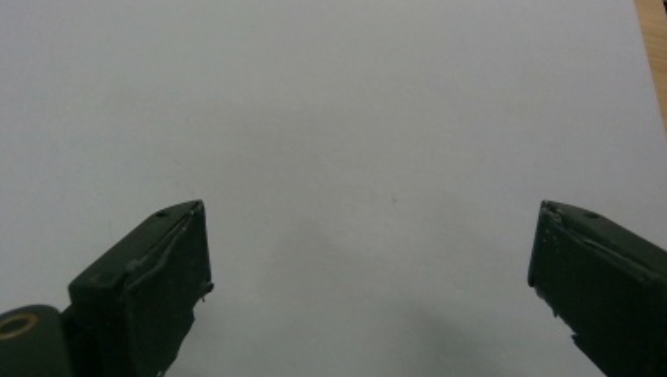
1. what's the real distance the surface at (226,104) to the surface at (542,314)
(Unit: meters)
0.148 m
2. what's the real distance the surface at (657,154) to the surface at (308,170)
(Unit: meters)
0.158 m
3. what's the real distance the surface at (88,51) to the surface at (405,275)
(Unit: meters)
0.172 m
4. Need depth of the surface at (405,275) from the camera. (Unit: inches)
5.3 in
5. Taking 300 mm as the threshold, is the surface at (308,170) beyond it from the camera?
no
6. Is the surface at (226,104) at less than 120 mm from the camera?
no
